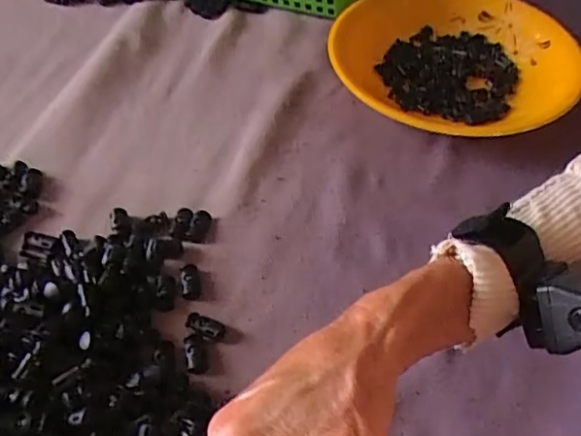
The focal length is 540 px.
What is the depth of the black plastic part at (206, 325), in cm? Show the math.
Edge pixels: (186, 319), (225, 335)
Actual size ≈ 3.0 cm
Apparent size = √((225 − 186)² + (335 − 319)²) = 42 px
Depth = focal length × actual size ÷ apparent size = 540 × 3.0 ÷ 42 = 38.6 cm
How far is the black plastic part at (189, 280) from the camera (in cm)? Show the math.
Edge pixels: (189, 264), (191, 301)
Actual size ≈ 2.8 cm
Apparent size = √((191 − 189)² + (301 − 264)²) = 37 px
Depth = focal length × actual size ÷ apparent size = 540 × 2.8 ÷ 37 = 40.9 cm
